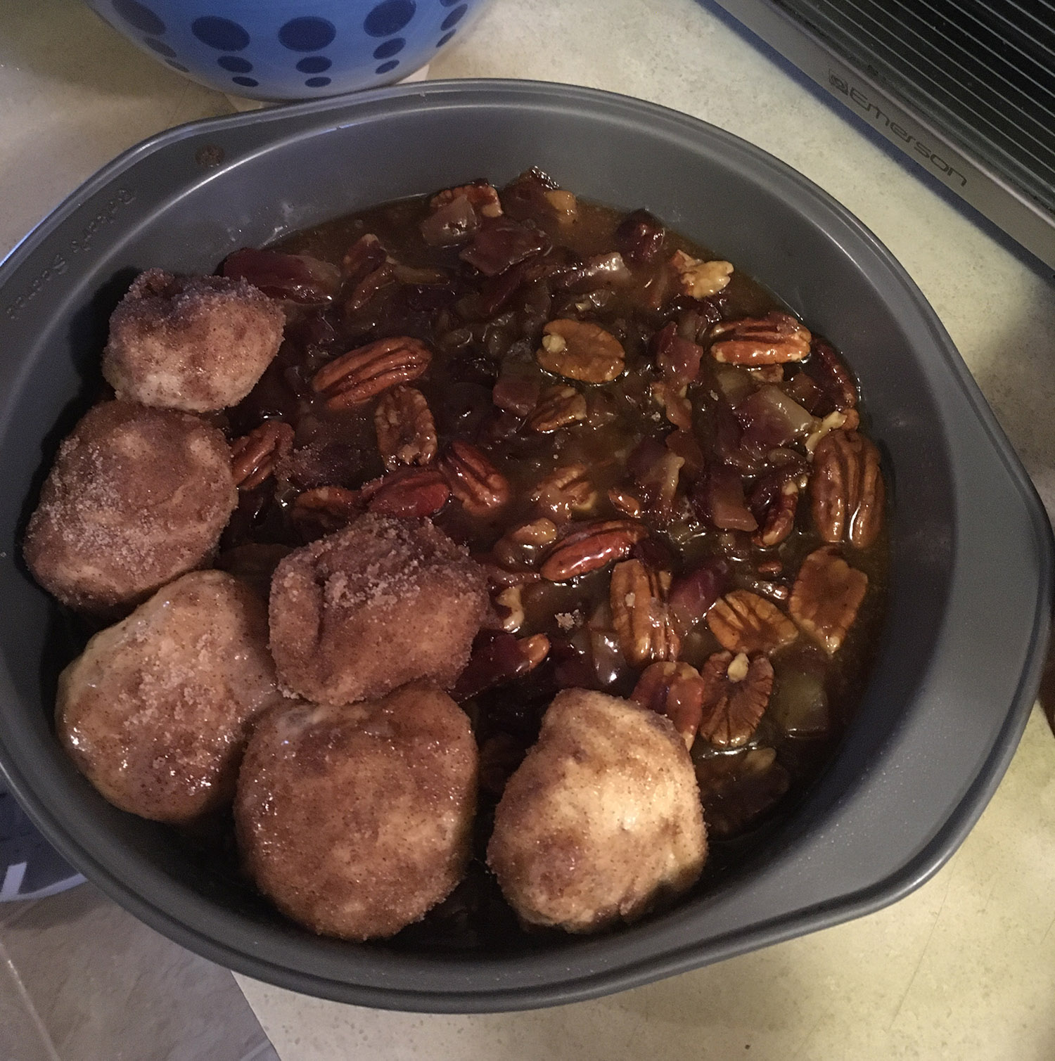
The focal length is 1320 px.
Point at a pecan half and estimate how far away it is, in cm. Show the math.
Pixel: (371, 370)
Opposite edges: (316, 391), (427, 348)
Span in the image = sqrt((427 - 316)**2 + (391 - 348)**2) = 119 px
True span ~ 3.1 cm
Depth = focal length * true span / span in the image = 1320 * 3.1 / 119 = 34.4 cm
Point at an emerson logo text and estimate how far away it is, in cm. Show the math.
Pixel: (894, 127)
Opposite edges: (828, 74), (965, 183)
Span in the image = sqrt((965 - 828)**2 + (183 - 74)**2) = 175 px
True span ~ 4.9 cm
Depth = focal length * true span / span in the image = 1320 * 4.9 / 175 = 37.0 cm
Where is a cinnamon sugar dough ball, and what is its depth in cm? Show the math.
Pixel: (360, 810)
Opposite edges: (275, 903), (458, 706)
Span in the image = sqrt((458 - 275)**2 + (903 - 706)**2) = 269 px
True span ~ 6.0 cm
Depth = focal length * true span / span in the image = 1320 * 6.0 / 269 = 29.4 cm
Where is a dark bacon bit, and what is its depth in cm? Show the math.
Pixel: (285, 275)
Opposite edges: (224, 261), (339, 287)
Span in the image = sqrt((339 - 224)**2 + (287 - 261)**2) = 118 px
True span ~ 3.1 cm
Depth = focal length * true span / span in the image = 1320 * 3.1 / 118 = 34.7 cm
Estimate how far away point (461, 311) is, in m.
0.35
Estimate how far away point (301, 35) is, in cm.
31.9
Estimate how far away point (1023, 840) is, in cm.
33.4
